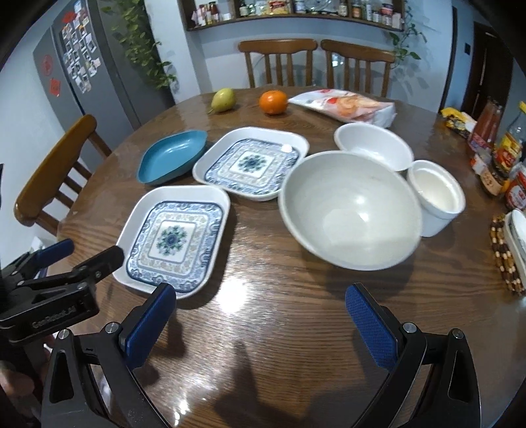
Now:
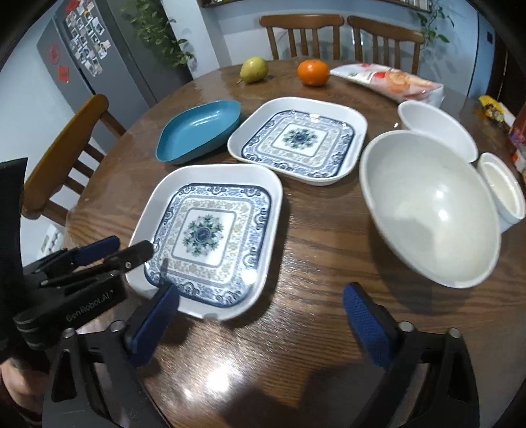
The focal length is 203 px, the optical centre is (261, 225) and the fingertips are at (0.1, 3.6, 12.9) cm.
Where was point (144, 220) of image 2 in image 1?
[127, 229]
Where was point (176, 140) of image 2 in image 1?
[154, 165]
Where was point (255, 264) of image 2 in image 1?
[208, 260]
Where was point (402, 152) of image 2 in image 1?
[330, 169]
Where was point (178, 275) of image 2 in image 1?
[152, 270]
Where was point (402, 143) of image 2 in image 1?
[329, 161]
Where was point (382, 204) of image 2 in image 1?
[307, 213]
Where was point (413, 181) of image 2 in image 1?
[341, 192]
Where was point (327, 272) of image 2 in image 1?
[264, 266]
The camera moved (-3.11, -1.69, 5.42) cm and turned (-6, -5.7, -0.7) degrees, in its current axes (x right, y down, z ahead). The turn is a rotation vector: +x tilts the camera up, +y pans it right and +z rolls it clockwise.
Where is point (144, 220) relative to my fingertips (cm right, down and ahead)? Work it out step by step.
In image 1: (127, 229)
Lens distortion: too large to triangulate
Estimated depth ≈ 19.5 cm
Right of the camera ≈ -12.7 cm
Down from the camera ≈ -0.6 cm
From the fingertips = (right, down, depth) − fingertips = (-12.7, -0.6, 19.5) − (0.1, 3.6, 12.9) = (-12.8, -4.2, 6.6) cm
If I closed now, would that point be between the fingertips? no
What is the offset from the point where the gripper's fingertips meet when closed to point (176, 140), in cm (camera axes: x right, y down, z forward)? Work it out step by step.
In image 1: (154, 165)
Lens distortion: too large to triangulate
Estimated depth ≈ 27.9 cm
Right of the camera ≈ -13.3 cm
Down from the camera ≈ -13.4 cm
From the fingertips = (right, down, depth) − fingertips = (-13.3, -13.4, 27.9) − (0.1, 3.6, 12.9) = (-13.4, -17.0, 15.0) cm
If I closed now, would that point be between the fingertips? no
